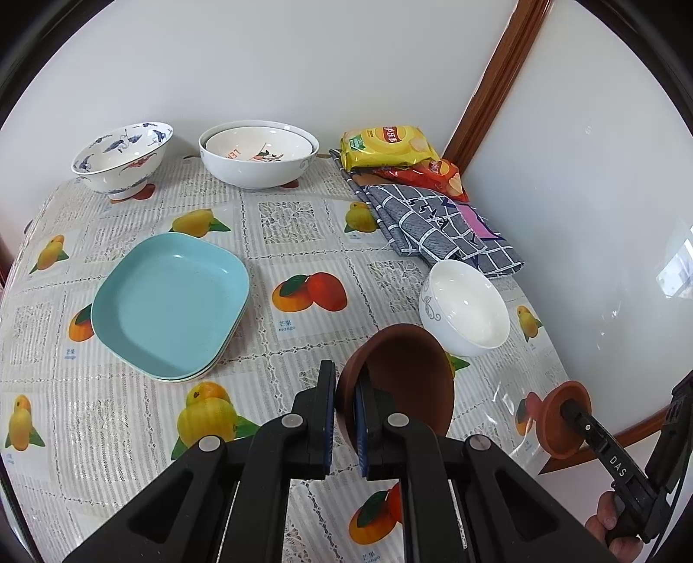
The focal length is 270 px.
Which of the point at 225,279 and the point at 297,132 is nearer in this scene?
the point at 225,279

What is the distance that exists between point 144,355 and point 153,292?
2.70 inches

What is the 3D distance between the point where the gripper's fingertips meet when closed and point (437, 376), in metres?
0.051

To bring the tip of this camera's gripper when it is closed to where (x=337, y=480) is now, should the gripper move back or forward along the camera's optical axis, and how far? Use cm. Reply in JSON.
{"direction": "forward", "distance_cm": 5.8}

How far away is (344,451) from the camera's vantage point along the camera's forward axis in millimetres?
204

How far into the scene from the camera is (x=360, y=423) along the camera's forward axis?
8.4 cm

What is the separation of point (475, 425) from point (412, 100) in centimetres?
64.7

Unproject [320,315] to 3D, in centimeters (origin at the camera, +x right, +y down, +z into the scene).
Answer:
(-2.3, 1.5, 27.9)

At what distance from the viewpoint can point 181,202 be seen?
0.315 metres

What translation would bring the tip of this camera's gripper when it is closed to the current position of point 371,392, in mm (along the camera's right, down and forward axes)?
(11, -1, -36)

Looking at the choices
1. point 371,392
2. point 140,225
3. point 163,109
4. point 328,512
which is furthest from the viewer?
point 163,109

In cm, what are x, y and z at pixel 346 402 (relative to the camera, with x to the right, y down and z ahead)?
(0.2, 4.0, 9.9)

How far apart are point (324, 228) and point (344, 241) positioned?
36mm

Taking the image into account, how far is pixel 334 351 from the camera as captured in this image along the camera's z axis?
10.24 inches

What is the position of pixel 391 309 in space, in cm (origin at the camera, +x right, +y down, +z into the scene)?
(5.8, 1.0, 31.3)

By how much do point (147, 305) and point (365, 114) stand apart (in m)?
0.548

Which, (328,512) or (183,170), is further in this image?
(183,170)

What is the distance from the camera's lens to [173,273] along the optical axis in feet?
0.771

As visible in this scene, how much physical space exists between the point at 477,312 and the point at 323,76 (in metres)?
0.499

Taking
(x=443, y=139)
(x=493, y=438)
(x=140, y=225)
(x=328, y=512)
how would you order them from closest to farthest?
(x=328, y=512) → (x=493, y=438) → (x=140, y=225) → (x=443, y=139)

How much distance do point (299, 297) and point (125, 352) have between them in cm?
18.5

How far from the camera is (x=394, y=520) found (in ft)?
0.573

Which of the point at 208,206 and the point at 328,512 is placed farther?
the point at 208,206

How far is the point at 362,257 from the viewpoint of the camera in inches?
13.65

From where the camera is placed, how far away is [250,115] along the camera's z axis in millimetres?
394

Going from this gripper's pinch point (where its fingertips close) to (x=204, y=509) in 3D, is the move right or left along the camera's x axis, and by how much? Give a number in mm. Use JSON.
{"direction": "left", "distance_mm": 33}

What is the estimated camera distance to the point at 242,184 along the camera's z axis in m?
0.338
